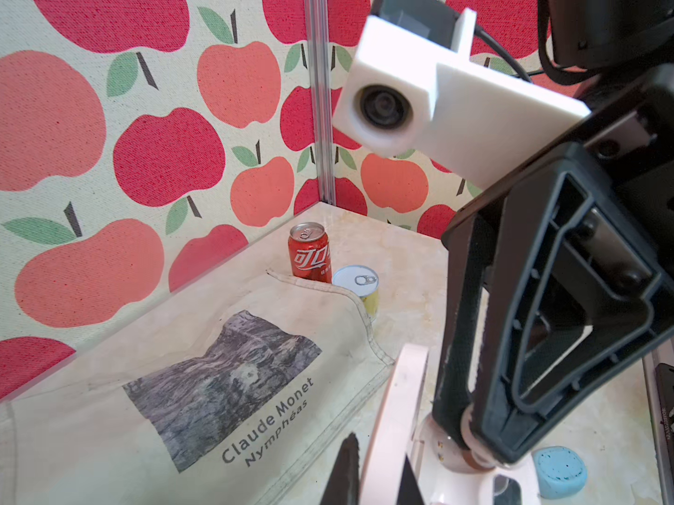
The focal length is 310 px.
What's the depth to the red can (centimetres)? A rough figure will do. Number only.

47

Teleop here, how wide is the red can so I can set the jaws (centimetres)? A rough figure will do. Number only.

6

Camera distance of the lid seen at column 357, row 278 (centimetres)? A rough figure will do. Number only.

49

